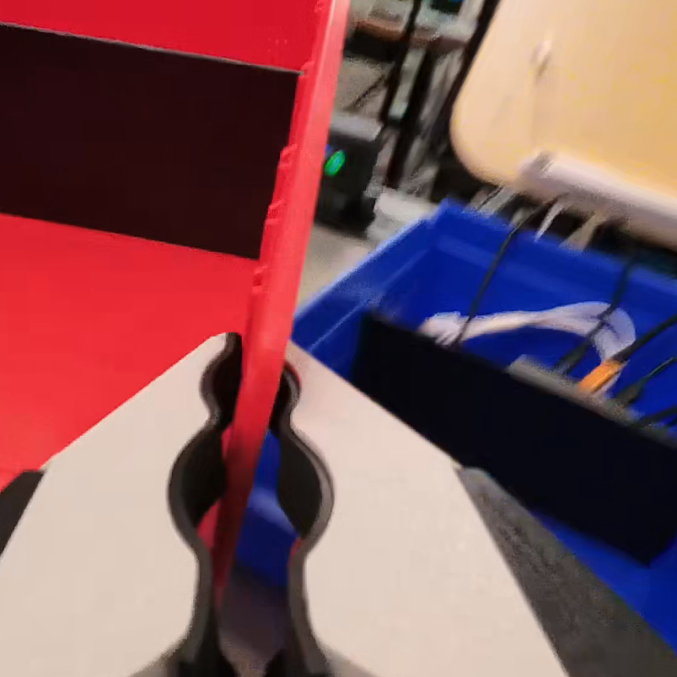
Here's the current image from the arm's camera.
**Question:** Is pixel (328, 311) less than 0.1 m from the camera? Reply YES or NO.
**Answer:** NO

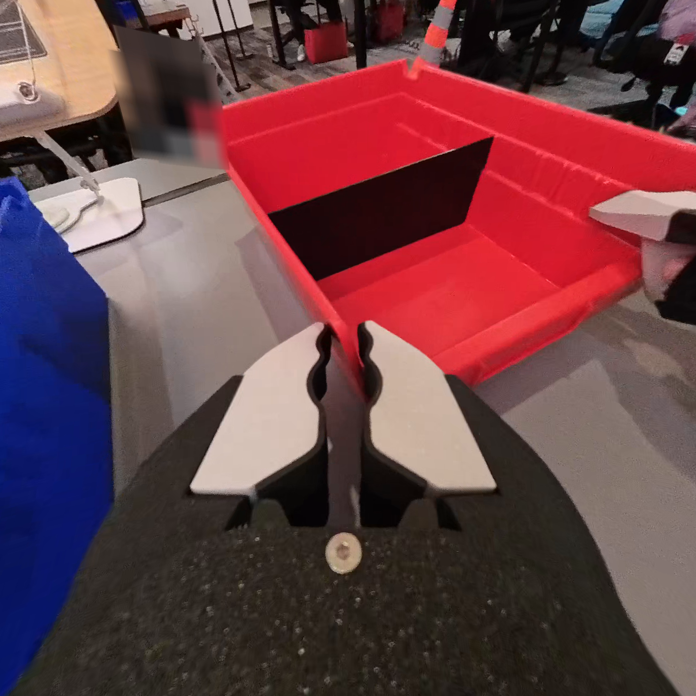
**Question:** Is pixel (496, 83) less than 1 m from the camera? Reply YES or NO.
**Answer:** NO

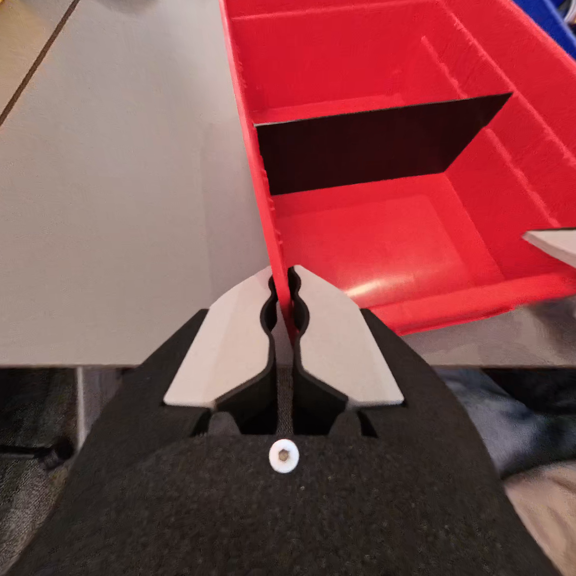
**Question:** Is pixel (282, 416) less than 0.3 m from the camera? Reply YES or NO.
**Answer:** NO

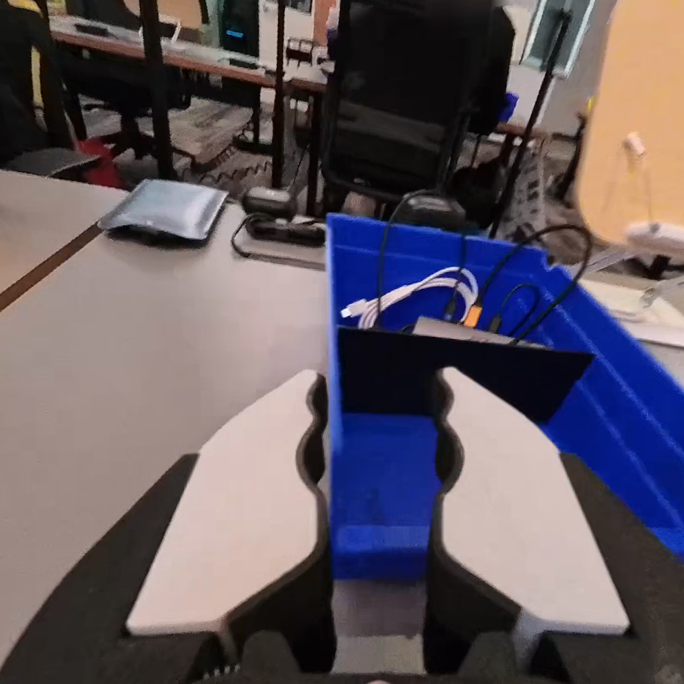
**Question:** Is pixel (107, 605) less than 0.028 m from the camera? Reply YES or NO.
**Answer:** NO

